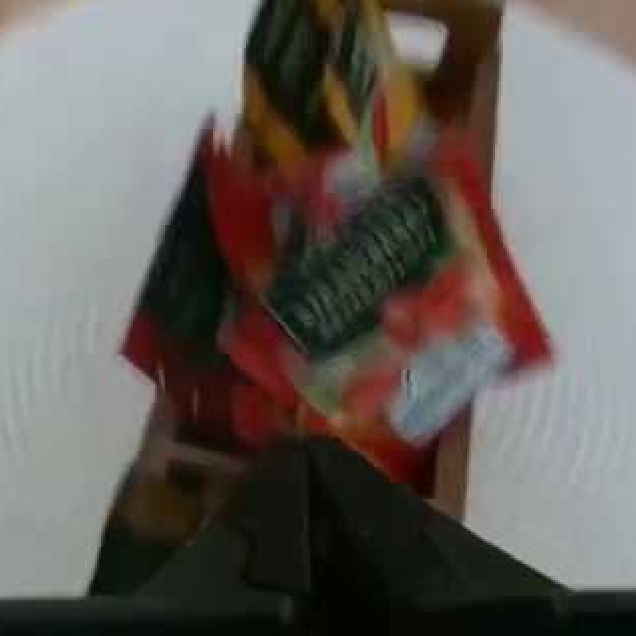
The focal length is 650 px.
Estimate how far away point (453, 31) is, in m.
0.209
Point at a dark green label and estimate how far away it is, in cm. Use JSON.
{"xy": [335, 282], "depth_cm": 12.1}
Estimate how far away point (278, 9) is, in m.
0.176
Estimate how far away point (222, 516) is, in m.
0.075
